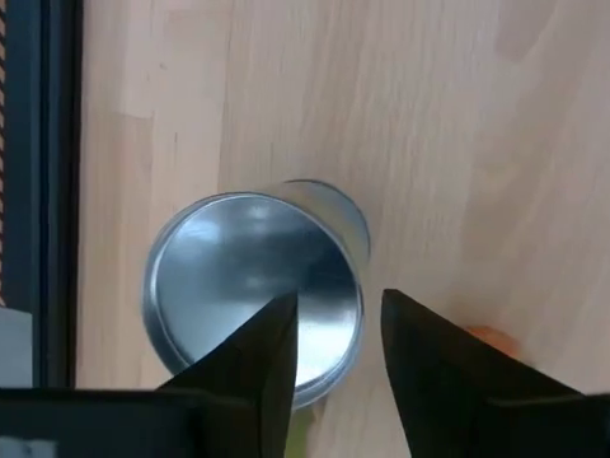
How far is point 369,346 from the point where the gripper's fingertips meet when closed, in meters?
0.12

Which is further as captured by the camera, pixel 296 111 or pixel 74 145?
pixel 74 145

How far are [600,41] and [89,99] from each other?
25.7 cm

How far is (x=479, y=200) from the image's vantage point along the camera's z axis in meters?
0.20

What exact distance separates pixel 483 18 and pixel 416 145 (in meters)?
0.06

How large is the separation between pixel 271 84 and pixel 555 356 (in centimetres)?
19.4

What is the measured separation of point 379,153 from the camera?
0.661 ft

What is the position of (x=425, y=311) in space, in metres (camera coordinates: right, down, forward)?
(0.027, 0.018, 0.091)

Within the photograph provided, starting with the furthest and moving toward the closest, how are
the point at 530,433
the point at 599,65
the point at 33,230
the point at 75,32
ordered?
1. the point at 33,230
2. the point at 75,32
3. the point at 599,65
4. the point at 530,433

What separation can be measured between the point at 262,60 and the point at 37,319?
0.725ft

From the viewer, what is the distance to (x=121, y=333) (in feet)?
0.84

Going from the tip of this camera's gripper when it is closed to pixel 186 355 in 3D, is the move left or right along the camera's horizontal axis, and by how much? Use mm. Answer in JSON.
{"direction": "left", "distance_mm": 44}

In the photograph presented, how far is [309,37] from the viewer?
0.20 meters

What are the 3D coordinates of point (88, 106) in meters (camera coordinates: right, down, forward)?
(-0.125, -0.071, 0.235)

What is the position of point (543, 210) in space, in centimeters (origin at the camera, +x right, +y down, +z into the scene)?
(11.1, -0.9, 19.2)

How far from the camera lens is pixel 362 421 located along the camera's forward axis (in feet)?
0.73

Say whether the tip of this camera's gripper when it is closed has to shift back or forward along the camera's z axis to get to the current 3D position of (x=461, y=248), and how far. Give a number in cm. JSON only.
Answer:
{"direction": "forward", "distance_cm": 9.2}

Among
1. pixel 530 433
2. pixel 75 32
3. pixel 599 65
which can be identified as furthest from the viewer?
pixel 75 32

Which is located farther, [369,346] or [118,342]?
[118,342]

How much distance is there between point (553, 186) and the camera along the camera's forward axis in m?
0.19

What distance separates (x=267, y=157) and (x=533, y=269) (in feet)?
0.46

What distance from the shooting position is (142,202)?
0.24m

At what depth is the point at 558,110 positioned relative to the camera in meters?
0.18

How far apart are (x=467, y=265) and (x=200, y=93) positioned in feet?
0.53

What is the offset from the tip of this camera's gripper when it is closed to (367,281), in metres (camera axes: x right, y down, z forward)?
(0.023, 0.007, 0.102)

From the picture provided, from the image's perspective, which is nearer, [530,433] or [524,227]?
[530,433]

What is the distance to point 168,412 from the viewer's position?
0.115ft
